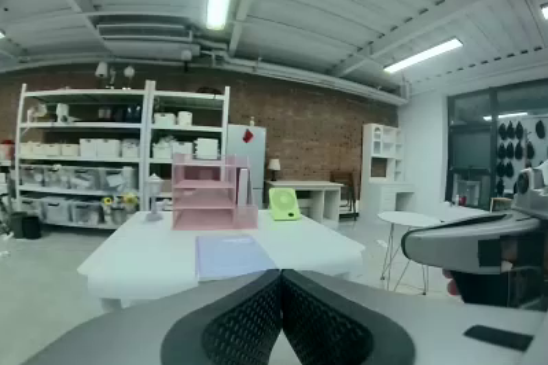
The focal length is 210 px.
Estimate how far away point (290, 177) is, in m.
3.595
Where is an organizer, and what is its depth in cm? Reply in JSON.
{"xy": [203, 195], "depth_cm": 75.9}
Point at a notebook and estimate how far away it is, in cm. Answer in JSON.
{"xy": [232, 254], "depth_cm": 52.7}
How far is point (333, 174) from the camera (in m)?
3.810
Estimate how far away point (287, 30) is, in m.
2.559
